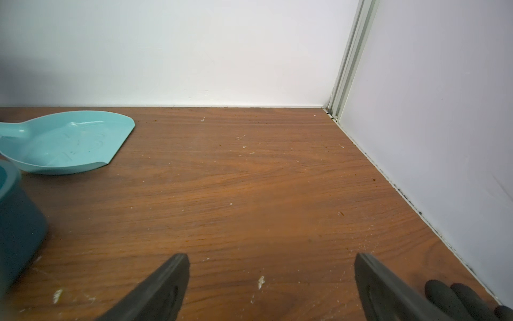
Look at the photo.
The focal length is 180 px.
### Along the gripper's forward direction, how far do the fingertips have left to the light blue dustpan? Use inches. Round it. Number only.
8

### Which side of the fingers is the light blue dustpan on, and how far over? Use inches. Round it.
left: 13

